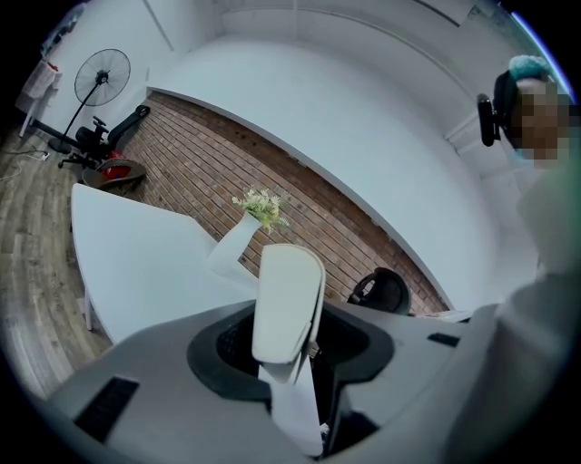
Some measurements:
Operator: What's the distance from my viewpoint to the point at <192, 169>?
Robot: 851 mm
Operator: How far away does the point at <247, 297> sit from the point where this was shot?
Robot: 449 mm
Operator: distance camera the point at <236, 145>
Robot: 869 mm
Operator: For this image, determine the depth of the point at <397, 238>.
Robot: 753 mm
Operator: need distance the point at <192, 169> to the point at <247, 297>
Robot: 998 mm
